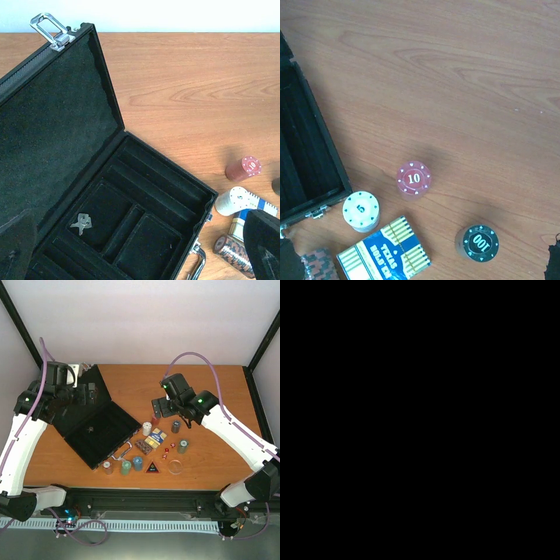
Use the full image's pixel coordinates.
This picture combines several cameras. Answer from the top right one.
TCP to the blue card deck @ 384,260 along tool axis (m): 0.149
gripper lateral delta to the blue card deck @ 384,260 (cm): 4.5 to the left
